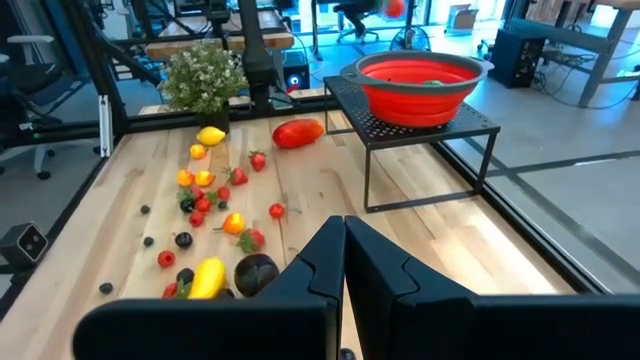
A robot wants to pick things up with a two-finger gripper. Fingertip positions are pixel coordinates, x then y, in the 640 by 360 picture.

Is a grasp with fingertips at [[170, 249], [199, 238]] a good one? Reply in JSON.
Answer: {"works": true}

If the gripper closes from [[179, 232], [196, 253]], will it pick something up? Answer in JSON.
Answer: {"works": true}

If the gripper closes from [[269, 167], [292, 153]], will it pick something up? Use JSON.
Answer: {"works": false, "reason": "misses"}

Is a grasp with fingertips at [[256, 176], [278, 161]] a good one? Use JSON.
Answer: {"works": false, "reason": "misses"}

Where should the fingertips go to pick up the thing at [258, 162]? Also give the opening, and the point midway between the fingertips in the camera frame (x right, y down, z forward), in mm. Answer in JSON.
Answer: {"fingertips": [[246, 167], [270, 163]], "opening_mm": 49, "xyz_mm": [-121, -30, 672]}

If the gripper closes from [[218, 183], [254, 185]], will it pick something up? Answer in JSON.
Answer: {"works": false, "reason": "slips"}

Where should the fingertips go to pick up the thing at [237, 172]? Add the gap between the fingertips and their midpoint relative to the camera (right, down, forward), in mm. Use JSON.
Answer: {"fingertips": [[221, 182], [254, 178]], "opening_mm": 62, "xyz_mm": [-153, 1, 630]}

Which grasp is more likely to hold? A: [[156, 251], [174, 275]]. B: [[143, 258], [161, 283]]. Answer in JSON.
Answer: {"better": "A", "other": "misses"}

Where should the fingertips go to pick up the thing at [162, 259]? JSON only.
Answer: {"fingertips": [[152, 268], [182, 255]]}

